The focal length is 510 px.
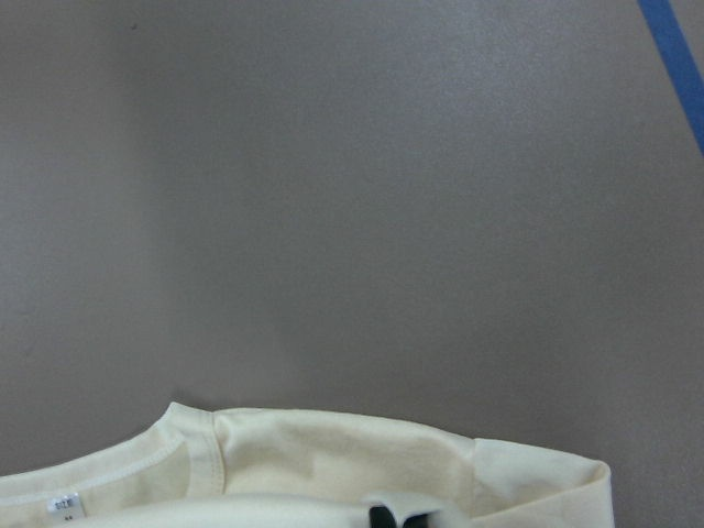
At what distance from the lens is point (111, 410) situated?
0.25m

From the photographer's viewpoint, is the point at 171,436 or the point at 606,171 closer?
the point at 606,171

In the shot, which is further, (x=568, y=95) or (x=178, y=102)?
(x=178, y=102)

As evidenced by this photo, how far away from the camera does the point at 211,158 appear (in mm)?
242

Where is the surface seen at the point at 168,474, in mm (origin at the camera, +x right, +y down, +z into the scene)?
(-87, 100, 238)

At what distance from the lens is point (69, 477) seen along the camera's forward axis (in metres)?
0.25

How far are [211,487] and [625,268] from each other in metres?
0.20

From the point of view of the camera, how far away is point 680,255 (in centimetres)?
19.3

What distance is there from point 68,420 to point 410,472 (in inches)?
6.91

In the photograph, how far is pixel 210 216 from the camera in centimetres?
24.1

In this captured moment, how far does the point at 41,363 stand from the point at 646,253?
0.945 feet

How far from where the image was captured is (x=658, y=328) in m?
0.19

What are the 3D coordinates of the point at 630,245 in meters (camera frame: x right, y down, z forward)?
(0.108, -0.006, 0.198)

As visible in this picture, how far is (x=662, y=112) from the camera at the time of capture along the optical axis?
196 millimetres

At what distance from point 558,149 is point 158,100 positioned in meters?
0.19

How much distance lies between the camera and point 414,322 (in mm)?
215

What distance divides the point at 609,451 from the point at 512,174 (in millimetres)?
116

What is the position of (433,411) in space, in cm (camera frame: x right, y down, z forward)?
(3.4, 6.3, 21.2)

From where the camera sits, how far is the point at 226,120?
0.792 feet

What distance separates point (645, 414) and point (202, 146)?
222 mm

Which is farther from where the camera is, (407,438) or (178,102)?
(178,102)
